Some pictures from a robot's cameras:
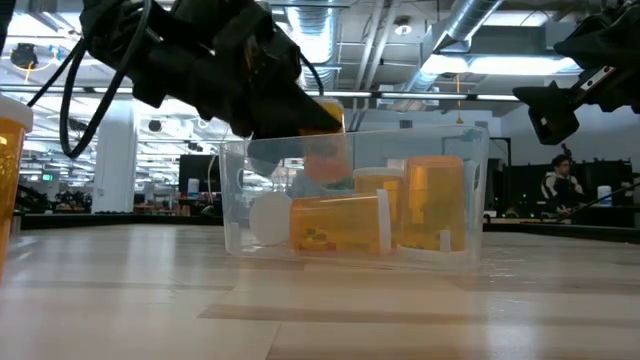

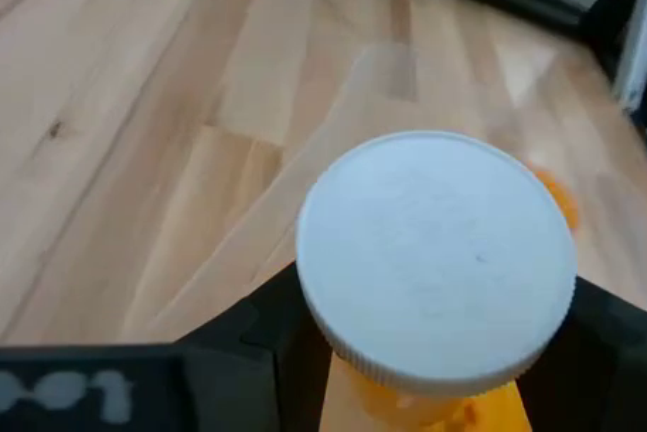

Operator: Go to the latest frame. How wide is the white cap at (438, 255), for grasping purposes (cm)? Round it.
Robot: 4 centimetres, roughly.
